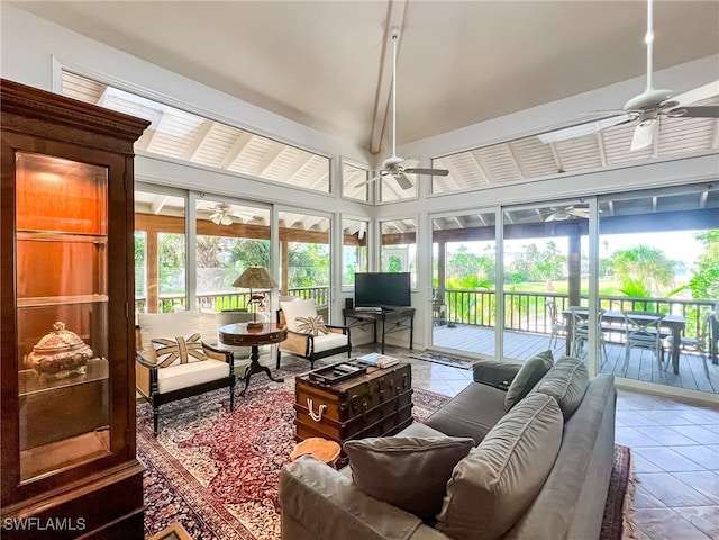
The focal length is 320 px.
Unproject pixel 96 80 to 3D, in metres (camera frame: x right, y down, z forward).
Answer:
(-2.42, -1.74, 2.97)

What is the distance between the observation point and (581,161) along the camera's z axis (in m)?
4.05

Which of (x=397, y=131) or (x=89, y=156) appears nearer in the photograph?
(x=89, y=156)

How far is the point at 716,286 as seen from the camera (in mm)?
3402

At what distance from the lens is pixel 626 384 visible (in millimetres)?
3793

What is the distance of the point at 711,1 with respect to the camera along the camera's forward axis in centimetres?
284

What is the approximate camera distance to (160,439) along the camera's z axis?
260cm

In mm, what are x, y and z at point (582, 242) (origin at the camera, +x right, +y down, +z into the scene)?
(2838, -350, 4117)

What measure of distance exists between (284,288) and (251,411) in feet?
6.75

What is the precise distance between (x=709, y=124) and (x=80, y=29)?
6081 millimetres

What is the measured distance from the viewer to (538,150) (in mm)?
4352

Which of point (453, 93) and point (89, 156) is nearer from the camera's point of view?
point (89, 156)

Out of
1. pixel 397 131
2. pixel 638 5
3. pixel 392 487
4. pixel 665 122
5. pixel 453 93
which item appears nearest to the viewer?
pixel 392 487

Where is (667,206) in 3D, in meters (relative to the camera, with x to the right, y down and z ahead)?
(3.47, -0.71, 3.64)

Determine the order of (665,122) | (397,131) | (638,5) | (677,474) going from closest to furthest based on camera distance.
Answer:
1. (677,474)
2. (638,5)
3. (665,122)
4. (397,131)

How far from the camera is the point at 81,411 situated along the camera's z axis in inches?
64.4

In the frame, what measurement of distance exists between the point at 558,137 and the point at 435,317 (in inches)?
124

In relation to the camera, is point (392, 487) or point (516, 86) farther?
point (516, 86)

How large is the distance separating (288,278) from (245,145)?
1919 millimetres

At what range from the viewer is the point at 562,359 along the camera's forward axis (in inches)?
85.1

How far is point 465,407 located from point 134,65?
168 inches

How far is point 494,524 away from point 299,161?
4.80m

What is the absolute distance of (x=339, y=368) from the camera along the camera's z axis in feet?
8.95
